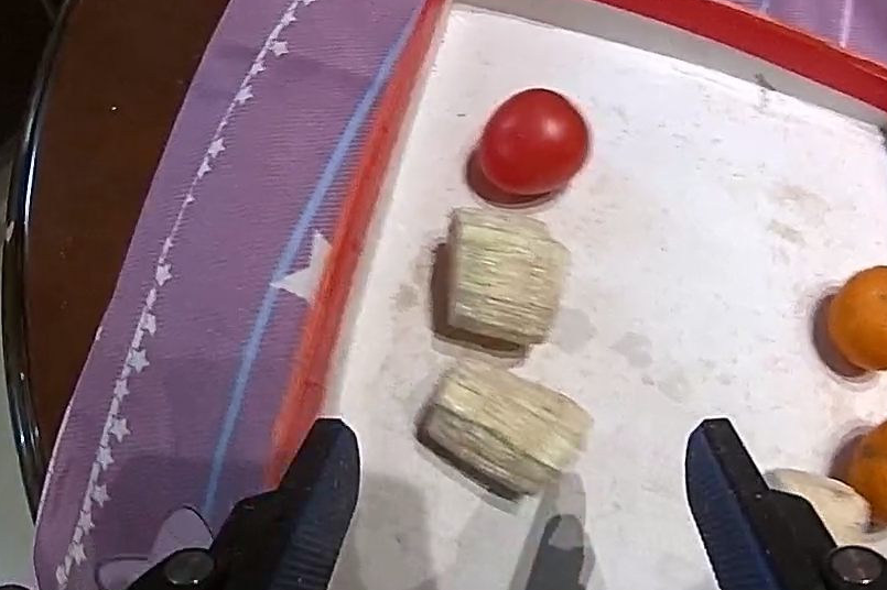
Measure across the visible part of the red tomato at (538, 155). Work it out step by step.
Actual size ~ 3.0 cm
Opposite edges: (486, 121), (572, 178)
Size in the image = sqrt((572 - 486)**2 + (178 - 121)**2) = 103 px
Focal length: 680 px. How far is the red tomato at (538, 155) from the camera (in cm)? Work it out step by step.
Depth = focal length * actual size / size in the image = 680 * 3.0 / 103 = 19.8 cm
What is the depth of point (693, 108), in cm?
24.0
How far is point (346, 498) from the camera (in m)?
0.11
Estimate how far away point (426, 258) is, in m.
0.20
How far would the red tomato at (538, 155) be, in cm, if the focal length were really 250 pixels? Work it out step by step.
Depth = focal length * actual size / size in the image = 250 * 3.0 / 103 = 7.3 cm
